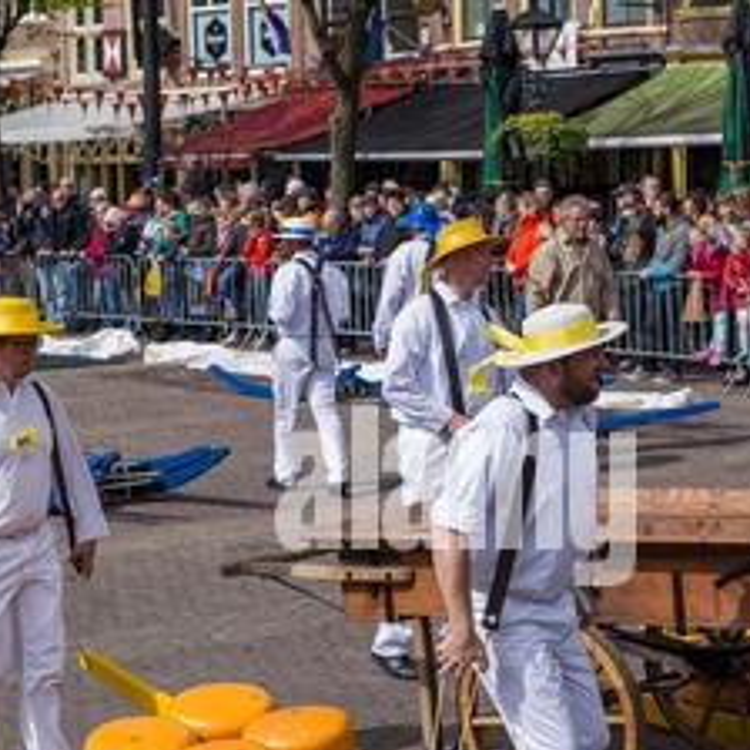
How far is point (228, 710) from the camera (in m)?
8.000
